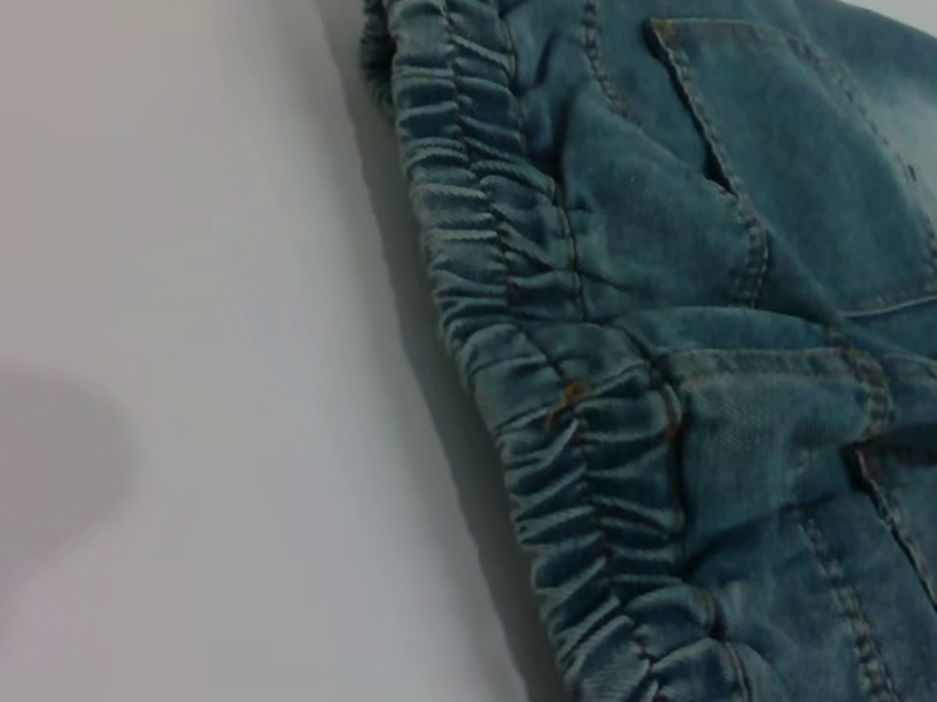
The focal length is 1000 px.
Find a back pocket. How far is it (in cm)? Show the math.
Pixel: (792, 138)
Edges: (710, 20), (906, 305)
Size in the image = sqrt((906 - 710)^2 + (305 - 20)^2) = 346 px
True size ≈ 13.2 cm
Depth = focal length * true size / size in the image = 1000 * 13.2 / 346 = 38.2 cm
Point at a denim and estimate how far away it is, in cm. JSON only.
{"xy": [759, 363], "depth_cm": 27.7}
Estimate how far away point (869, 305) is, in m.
0.376
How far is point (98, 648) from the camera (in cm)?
18.8
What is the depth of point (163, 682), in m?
0.192
